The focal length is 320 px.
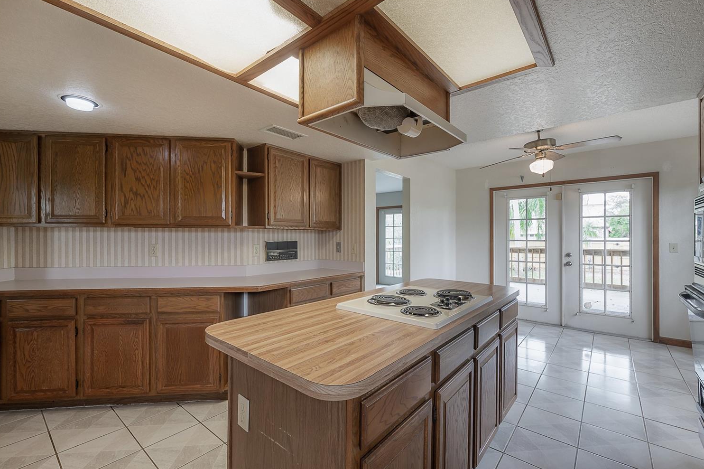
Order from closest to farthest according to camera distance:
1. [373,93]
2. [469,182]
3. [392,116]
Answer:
[373,93] → [392,116] → [469,182]

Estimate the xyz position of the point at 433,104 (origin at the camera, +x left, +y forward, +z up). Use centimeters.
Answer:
(-43, 168, 69)

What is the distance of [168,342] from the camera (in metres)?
2.54

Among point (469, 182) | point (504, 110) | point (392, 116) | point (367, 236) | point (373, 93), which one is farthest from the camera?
point (469, 182)

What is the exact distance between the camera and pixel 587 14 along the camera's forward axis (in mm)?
1210

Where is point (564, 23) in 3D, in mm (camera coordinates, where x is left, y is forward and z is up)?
(-854, 1266, 843)

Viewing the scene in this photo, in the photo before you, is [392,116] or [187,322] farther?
[187,322]

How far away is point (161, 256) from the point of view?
312 centimetres

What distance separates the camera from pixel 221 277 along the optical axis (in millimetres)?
3146

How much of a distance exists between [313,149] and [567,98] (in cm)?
220

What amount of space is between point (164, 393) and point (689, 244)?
5.58 meters

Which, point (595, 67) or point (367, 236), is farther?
point (367, 236)

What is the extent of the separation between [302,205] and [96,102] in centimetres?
188

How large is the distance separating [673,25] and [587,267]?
3749mm

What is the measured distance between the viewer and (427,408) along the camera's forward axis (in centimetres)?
123

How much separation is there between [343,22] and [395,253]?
6.21 m

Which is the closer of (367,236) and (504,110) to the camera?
(504,110)

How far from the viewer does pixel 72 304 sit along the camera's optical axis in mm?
2429

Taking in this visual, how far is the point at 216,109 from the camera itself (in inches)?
87.9

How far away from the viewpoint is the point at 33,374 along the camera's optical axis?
2.40 m

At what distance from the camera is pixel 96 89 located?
189cm

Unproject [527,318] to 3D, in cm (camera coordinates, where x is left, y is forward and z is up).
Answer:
(-265, 473, -127)

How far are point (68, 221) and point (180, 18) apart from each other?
7.69 feet
